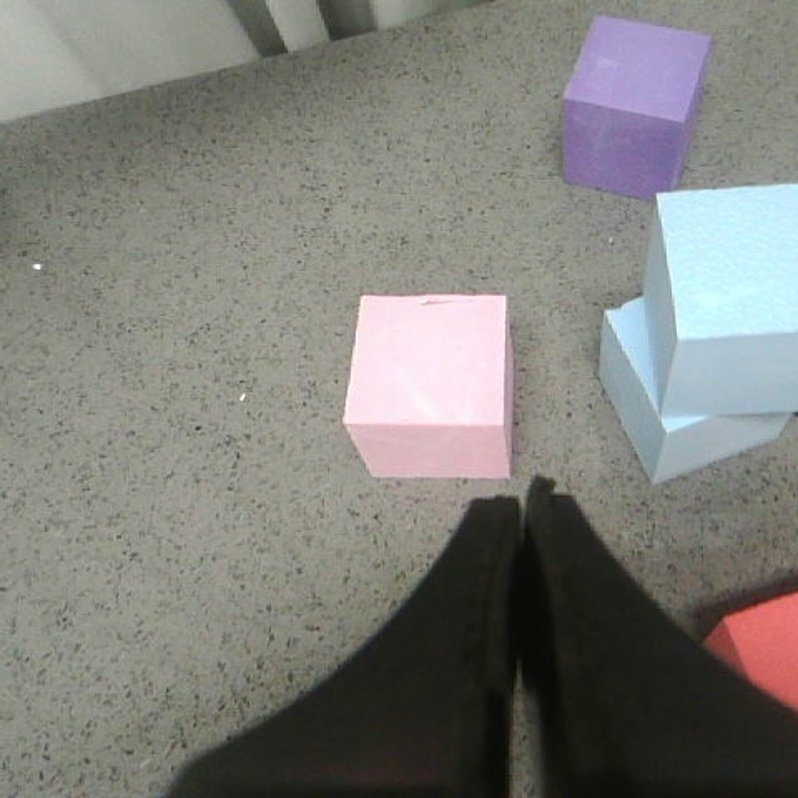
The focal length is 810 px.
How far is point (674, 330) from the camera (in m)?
0.26
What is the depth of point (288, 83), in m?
0.49
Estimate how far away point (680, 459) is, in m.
0.34
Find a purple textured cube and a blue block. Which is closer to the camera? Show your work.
Purple textured cube: pixel (630, 98), depth ≈ 39.0 cm
Blue block: pixel (753, 290), depth ≈ 26.3 cm
Comparison: 26.3 < 39.0
Closer to the camera: blue block
